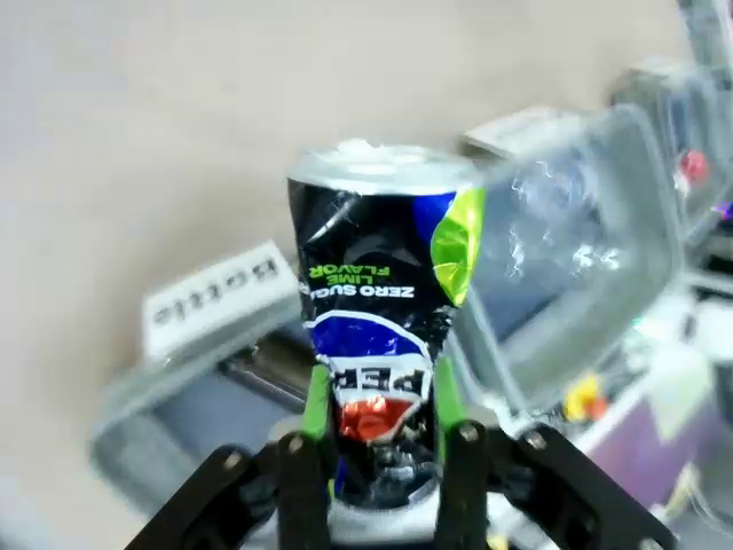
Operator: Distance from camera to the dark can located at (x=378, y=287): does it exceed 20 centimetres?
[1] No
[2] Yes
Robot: [1]
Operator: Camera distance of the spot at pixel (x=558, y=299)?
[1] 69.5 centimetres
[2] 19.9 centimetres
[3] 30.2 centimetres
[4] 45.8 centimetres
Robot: [4]
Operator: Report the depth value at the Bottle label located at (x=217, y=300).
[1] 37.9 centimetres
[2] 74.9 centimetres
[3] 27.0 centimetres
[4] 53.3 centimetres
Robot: [3]
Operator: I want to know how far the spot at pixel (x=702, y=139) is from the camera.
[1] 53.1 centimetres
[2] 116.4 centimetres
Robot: [1]
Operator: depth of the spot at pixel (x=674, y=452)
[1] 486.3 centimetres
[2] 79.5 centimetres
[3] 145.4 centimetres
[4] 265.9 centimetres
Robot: [2]
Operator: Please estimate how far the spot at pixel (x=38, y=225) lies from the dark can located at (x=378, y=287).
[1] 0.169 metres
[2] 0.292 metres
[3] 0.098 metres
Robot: [2]
